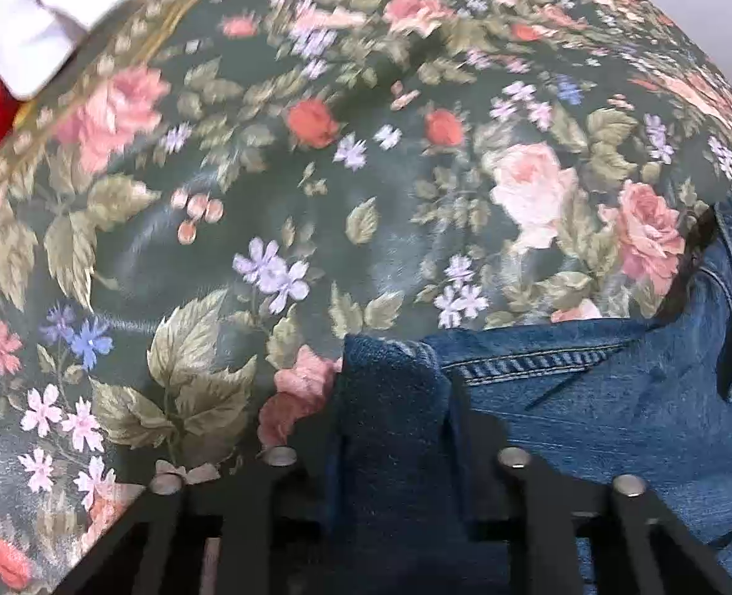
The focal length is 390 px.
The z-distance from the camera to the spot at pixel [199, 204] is 12.5 centimeters.
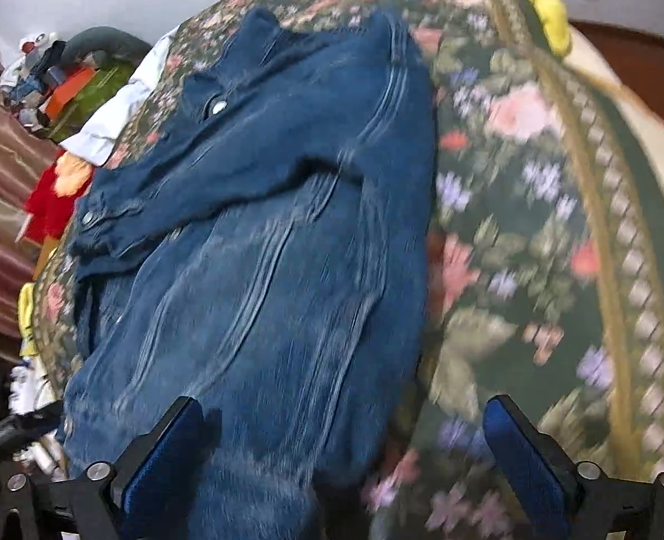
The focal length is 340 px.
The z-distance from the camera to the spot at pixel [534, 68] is 20.5 centimeters.
